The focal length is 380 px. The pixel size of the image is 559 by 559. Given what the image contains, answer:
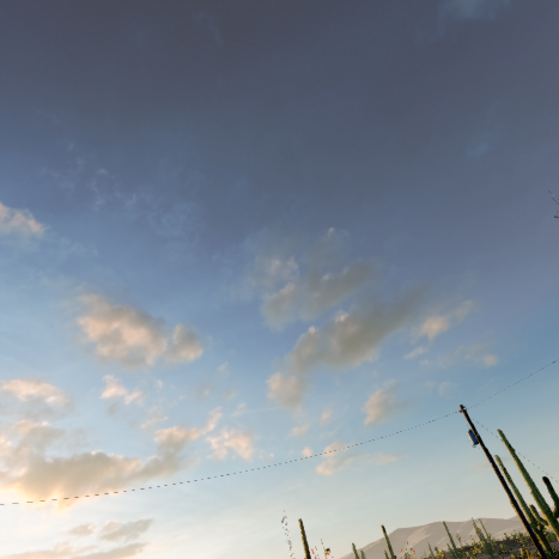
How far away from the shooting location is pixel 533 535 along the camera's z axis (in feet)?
58.7

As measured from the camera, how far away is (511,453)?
27.8 meters

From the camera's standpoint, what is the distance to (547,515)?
2512cm

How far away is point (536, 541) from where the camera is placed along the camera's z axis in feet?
58.1

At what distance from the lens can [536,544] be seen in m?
17.7
